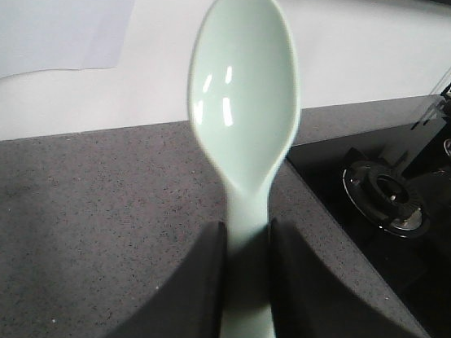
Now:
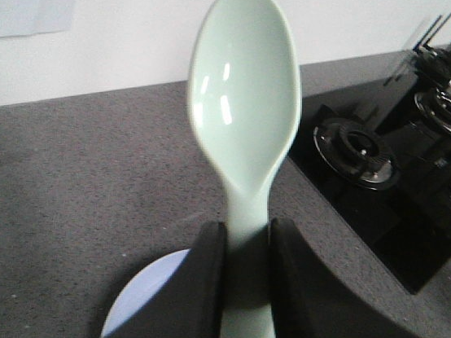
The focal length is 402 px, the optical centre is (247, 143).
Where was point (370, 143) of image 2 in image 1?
[400, 189]
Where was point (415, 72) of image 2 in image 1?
[443, 117]
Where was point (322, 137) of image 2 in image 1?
[351, 180]
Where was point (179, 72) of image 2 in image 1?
hidden
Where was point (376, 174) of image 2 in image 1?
[406, 222]
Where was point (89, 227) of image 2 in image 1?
[125, 258]
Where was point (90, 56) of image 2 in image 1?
[135, 92]
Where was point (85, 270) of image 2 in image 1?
[119, 301]
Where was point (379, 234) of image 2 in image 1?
[409, 284]
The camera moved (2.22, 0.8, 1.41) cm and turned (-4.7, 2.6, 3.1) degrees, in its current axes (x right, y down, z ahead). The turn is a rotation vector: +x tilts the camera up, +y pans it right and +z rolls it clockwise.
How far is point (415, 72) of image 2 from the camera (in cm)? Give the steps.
In image 1: (443, 117)
Lens distortion: small
Corrected for the turn = (443, 117) rotated by (4.7, -2.6, -3.1) degrees = (420, 75)
Shift in x = 420 - 415 = 5 px, too small to triangulate
Depth ≈ 119.7 cm
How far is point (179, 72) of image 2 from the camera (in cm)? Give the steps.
In image 1: hidden, so can't triangulate
Depth ≈ 70.4 cm
